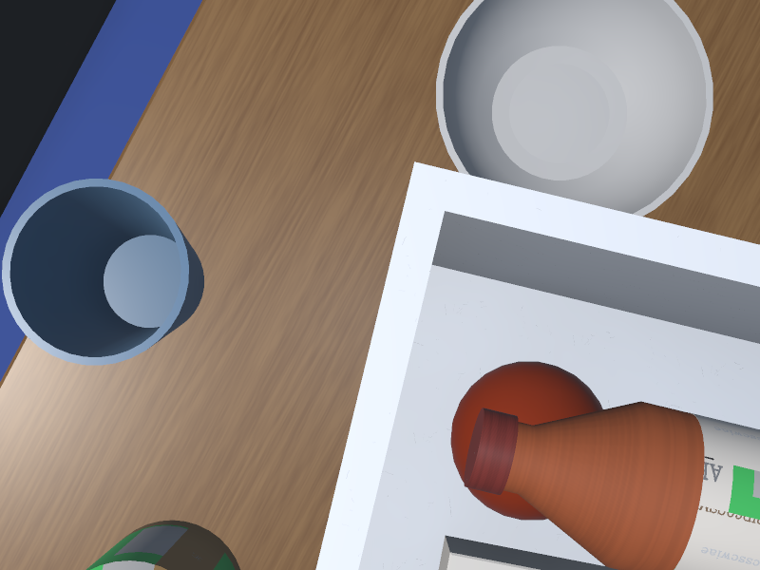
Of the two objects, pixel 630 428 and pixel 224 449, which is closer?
pixel 630 428

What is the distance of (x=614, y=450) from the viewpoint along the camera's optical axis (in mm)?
371

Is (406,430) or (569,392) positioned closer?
(569,392)

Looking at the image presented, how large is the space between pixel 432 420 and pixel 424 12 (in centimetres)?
18.8

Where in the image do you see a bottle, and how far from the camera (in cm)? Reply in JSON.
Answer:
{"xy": [632, 483], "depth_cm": 36.4}

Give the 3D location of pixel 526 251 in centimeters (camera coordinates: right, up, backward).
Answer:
(4.4, 1.0, -31.7)

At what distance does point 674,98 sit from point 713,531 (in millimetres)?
197

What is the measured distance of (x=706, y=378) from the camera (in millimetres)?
481

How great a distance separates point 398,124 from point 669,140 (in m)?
0.122

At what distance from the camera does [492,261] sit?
0.385 metres

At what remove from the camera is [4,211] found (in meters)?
1.374

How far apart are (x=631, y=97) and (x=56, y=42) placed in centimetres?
96.0

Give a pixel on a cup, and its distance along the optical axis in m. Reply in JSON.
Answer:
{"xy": [99, 273], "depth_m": 0.476}

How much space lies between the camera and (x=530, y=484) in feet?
1.248

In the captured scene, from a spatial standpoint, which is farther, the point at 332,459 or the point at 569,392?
the point at 332,459

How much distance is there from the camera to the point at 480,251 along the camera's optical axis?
35.5cm

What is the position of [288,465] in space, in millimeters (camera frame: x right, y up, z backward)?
(-42, -83, -482)

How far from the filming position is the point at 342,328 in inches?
19.08

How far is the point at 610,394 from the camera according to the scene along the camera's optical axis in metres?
0.480
